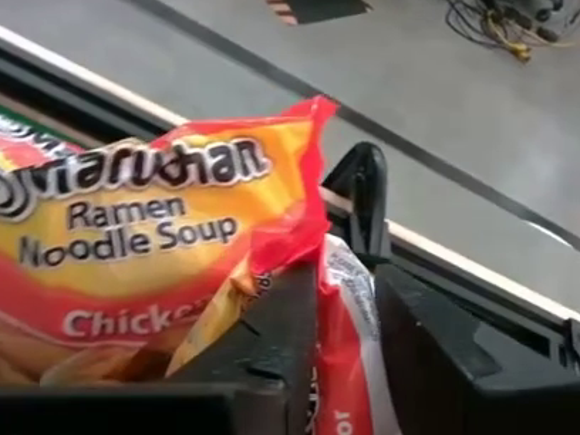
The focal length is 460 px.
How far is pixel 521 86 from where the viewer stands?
1.93 m

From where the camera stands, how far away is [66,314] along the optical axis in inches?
3.49

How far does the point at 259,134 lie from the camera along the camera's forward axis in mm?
96

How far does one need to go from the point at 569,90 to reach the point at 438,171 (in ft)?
3.60

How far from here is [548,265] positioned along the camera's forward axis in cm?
156.4

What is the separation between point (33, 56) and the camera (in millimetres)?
193

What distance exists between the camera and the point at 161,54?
1234 millimetres

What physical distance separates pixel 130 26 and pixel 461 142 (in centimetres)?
112.5

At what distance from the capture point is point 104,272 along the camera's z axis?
89 millimetres

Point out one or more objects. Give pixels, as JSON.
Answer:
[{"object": "black frame rail", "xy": [354, 198]}]

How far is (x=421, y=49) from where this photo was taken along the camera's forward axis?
1.73m

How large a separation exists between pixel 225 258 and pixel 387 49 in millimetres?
1703

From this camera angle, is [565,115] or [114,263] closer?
[114,263]

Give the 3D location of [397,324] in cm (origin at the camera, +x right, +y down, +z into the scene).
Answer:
(2.1, 2.1, 8.9)

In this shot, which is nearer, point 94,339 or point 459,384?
point 459,384

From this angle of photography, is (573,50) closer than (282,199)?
No

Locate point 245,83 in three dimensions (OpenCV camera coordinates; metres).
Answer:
(-0.125, -0.378, 1.315)
